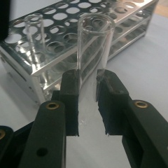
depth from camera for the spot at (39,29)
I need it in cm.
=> About 18.1 cm.
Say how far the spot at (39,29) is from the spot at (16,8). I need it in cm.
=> About 25.9 cm.
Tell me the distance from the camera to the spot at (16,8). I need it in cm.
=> About 37.5 cm.
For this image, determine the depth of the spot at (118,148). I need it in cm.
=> About 16.9 cm.
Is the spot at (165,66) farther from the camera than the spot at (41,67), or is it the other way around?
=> The spot at (165,66).
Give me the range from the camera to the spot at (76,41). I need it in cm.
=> About 16.8 cm.
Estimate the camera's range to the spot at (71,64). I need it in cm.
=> About 18.6 cm.
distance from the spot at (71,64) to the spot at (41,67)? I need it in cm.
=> About 4.9 cm.
